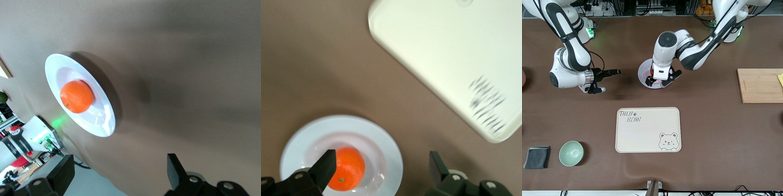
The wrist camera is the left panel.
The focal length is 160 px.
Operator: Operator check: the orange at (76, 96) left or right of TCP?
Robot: Left, judging by the image.
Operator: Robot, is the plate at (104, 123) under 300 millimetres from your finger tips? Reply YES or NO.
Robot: YES.
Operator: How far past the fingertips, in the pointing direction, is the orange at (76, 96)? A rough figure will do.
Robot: 7 inches from the fingertips.
